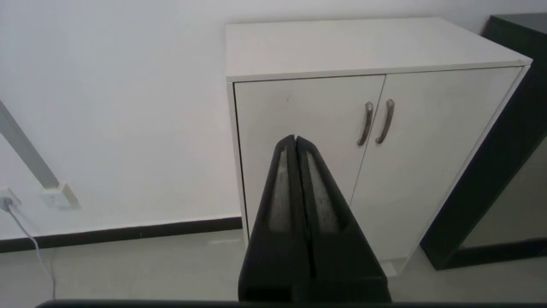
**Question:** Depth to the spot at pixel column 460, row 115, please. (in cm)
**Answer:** The depth is 59cm.

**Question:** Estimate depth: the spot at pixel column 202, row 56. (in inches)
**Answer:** It's about 29in away.

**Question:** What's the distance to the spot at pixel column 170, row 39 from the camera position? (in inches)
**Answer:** Roughly 28in.

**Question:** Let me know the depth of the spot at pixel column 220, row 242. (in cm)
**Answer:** Depth: 117cm.

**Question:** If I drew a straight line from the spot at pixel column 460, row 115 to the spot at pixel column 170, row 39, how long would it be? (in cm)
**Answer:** Around 70cm, point to point.

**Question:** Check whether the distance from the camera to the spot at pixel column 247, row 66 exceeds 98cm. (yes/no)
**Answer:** No.

